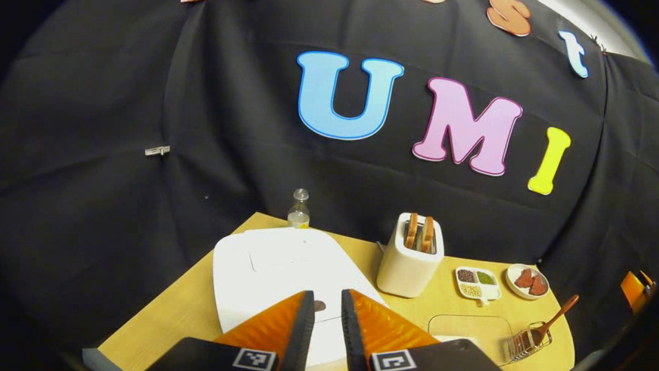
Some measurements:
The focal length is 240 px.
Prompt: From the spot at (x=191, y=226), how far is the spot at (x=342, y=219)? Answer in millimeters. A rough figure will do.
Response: approx. 606 mm

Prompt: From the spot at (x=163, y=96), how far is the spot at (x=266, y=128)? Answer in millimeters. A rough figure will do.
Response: approx. 432 mm

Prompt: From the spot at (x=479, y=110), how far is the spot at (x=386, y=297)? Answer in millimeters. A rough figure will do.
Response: approx. 661 mm

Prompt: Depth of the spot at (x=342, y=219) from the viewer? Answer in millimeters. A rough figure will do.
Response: approx. 773 mm

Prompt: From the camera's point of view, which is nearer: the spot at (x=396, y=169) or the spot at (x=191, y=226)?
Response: the spot at (x=396, y=169)

